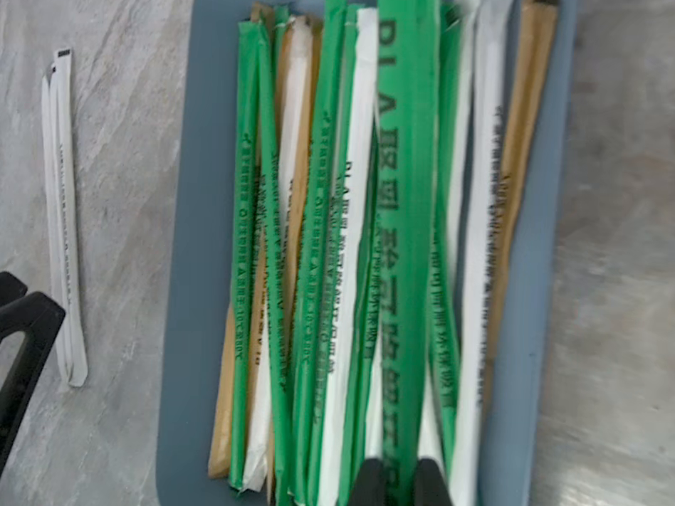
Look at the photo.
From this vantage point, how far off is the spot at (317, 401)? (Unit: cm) Approx. 23.6 centimeters.
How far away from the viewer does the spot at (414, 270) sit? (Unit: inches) Approx. 2.8 inches.
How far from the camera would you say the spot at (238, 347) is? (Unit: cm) Approx. 26.7 centimeters.
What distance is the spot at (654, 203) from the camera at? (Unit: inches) Approx. 6.3 inches.
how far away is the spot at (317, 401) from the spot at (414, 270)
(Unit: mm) Approx. 177 millimeters.
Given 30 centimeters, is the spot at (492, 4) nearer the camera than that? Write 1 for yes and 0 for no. 1
